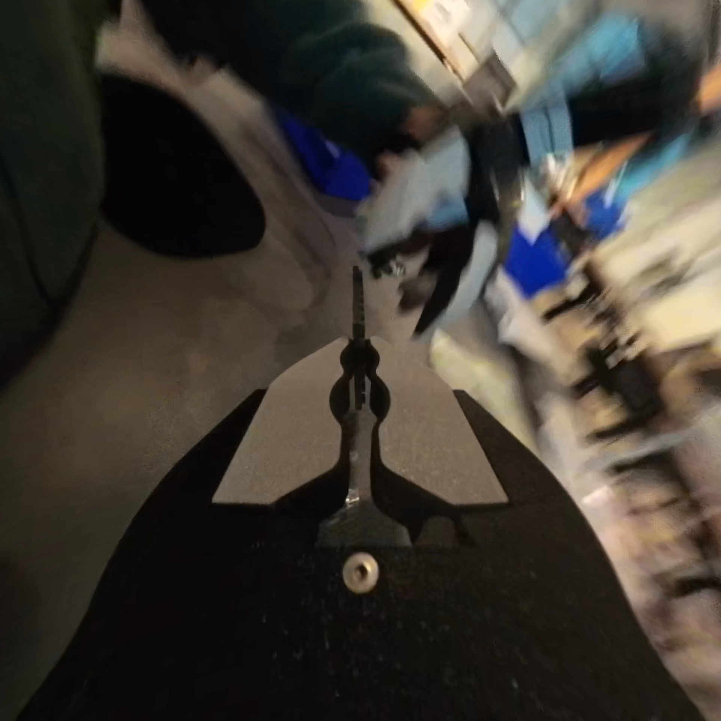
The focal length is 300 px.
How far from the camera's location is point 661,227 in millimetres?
4081

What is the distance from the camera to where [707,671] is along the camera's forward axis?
1.819 meters

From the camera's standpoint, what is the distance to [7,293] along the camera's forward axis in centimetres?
14.1

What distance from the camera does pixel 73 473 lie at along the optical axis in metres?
0.148

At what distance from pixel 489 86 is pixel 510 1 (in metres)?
3.510

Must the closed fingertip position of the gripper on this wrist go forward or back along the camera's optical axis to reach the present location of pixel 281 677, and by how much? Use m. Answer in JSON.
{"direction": "back", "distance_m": 0.105}

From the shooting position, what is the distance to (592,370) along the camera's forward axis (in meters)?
2.020

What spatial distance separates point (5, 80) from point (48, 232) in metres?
0.061

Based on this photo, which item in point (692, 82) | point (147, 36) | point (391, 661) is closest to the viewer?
point (391, 661)

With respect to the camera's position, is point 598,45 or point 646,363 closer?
point 646,363

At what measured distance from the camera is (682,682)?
5.260ft

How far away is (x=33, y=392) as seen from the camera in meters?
0.152

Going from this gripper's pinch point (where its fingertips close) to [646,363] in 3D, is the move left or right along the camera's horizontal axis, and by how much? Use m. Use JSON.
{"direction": "right", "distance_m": 1.401}

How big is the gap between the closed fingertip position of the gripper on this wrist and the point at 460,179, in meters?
0.112

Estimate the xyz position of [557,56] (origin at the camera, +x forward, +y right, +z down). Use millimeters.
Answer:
(4692, 3055, -4715)

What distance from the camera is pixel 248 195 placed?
0.936ft

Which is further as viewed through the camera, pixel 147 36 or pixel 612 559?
pixel 612 559

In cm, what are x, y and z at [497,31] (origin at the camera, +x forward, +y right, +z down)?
(476.6, 216.2, -518.0)

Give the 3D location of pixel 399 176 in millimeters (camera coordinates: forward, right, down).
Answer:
(145, 19, -88)

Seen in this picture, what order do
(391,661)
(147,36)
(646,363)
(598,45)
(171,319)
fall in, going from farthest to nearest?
(598,45)
(646,363)
(147,36)
(171,319)
(391,661)

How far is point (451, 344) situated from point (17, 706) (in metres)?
0.425

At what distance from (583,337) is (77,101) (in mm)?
4760

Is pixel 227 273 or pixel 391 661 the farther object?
pixel 227 273

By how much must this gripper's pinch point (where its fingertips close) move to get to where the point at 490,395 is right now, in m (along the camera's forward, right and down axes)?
(0.271, 0.178, 0.057)

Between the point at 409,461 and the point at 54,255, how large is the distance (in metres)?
0.212

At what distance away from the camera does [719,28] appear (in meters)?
3.327

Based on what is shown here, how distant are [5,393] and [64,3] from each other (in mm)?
177
